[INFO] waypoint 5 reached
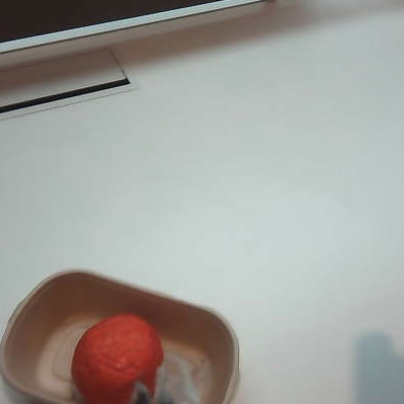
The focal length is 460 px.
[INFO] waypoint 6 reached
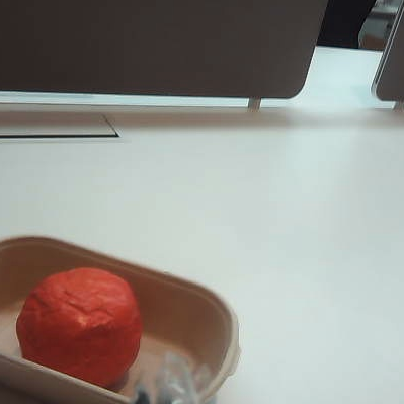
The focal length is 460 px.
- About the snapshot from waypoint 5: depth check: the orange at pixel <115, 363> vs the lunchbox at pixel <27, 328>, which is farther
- The lunchbox is further.
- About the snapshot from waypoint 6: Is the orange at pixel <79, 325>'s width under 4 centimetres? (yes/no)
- No
